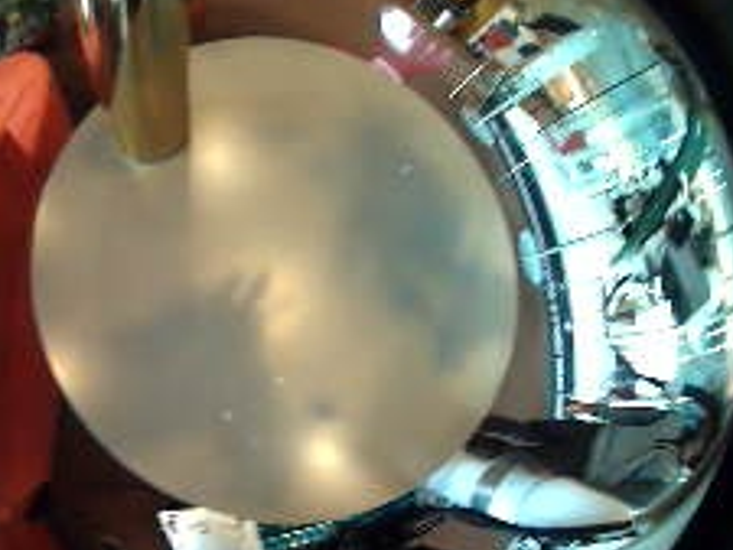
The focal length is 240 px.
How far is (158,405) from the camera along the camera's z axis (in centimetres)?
17.2

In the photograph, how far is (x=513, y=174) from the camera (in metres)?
2.547

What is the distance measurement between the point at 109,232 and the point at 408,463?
522mm

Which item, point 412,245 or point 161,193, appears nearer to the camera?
point 161,193

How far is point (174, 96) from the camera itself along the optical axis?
183 mm

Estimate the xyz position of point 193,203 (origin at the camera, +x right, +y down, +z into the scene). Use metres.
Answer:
(-0.205, -0.092, 0.244)

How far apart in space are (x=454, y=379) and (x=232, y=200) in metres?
0.442

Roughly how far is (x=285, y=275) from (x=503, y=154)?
11.042 ft

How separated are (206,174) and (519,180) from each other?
3.228 meters

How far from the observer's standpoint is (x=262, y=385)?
0.239 m

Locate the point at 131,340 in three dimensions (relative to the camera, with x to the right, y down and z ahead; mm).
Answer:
(-240, 67, 174)

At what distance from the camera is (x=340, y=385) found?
0.289 m

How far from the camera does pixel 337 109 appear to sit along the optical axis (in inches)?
16.01

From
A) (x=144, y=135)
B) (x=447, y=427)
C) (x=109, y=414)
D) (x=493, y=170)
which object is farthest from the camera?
(x=493, y=170)

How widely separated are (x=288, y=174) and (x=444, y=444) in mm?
504

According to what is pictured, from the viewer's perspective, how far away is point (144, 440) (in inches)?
5.99

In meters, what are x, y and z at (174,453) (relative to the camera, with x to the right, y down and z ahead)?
(-0.197, 0.194, 0.166)

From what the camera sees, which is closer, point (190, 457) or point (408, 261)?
point (190, 457)

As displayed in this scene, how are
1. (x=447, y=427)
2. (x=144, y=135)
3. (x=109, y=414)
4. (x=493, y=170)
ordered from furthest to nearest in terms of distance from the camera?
(x=493, y=170) > (x=447, y=427) > (x=144, y=135) > (x=109, y=414)

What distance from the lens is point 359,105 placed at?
0.439 metres

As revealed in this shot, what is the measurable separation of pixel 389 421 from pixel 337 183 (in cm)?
36.1

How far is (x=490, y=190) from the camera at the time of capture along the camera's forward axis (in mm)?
595
